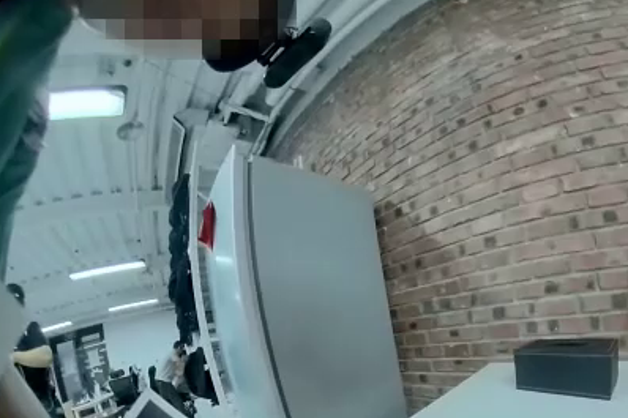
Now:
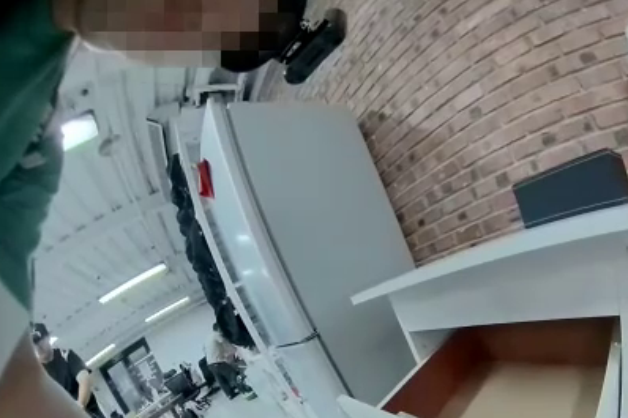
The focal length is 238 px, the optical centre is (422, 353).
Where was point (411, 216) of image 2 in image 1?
[404, 316]
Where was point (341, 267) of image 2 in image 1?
[329, 365]
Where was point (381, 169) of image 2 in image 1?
[385, 262]
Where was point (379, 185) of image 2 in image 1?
[380, 276]
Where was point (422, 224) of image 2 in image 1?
[413, 327]
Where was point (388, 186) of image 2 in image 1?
[389, 281]
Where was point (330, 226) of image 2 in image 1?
[326, 321]
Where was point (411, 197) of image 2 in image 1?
[408, 299]
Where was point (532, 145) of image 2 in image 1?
[534, 290]
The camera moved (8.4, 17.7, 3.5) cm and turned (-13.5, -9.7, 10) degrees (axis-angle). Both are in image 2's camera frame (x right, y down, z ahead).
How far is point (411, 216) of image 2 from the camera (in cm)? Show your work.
Same point in image 1: (404, 316)
Lens distortion: too large to triangulate
Depth: about 89.2 cm
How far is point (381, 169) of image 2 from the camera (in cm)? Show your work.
Same point in image 1: (385, 262)
Lens distortion: too large to triangulate
Depth: about 84.7 cm
